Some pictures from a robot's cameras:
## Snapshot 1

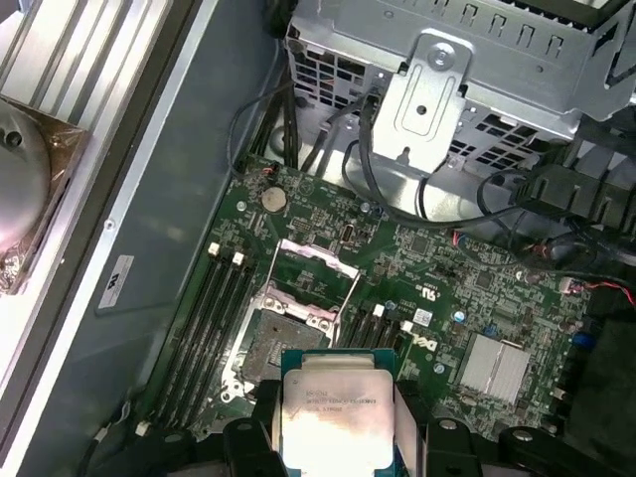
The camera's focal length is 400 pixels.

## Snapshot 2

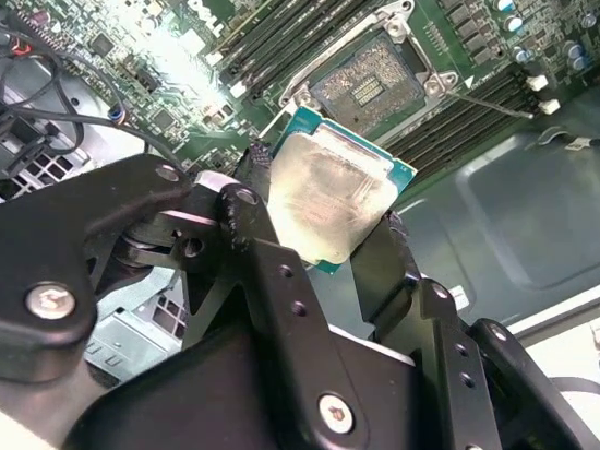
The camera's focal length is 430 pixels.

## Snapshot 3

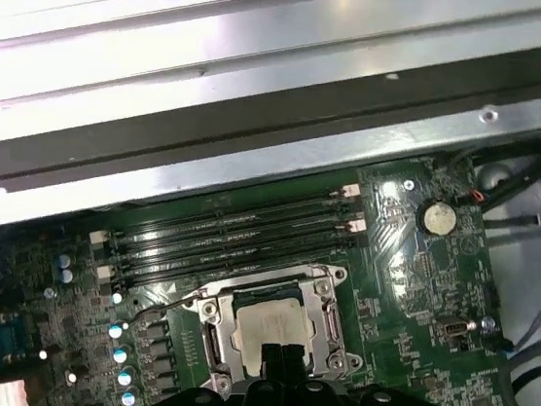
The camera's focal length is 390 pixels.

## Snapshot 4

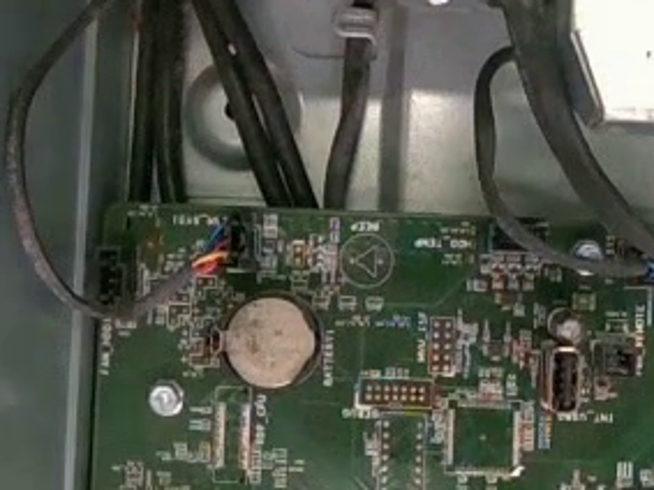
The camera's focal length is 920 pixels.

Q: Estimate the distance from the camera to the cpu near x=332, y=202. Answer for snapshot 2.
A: roughly 145 millimetres
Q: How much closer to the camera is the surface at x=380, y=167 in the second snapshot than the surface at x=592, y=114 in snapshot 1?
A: 70 millimetres
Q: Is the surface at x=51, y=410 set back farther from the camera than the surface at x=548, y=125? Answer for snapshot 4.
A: yes
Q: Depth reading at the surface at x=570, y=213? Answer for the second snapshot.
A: roughly 240 millimetres
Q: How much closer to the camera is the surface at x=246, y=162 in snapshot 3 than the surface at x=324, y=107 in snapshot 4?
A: 141 millimetres
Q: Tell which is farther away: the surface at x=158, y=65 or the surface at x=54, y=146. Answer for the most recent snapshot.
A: the surface at x=158, y=65
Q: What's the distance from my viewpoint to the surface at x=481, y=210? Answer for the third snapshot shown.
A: roughly 257 millimetres
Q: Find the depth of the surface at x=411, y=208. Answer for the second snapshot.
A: roughly 332 millimetres
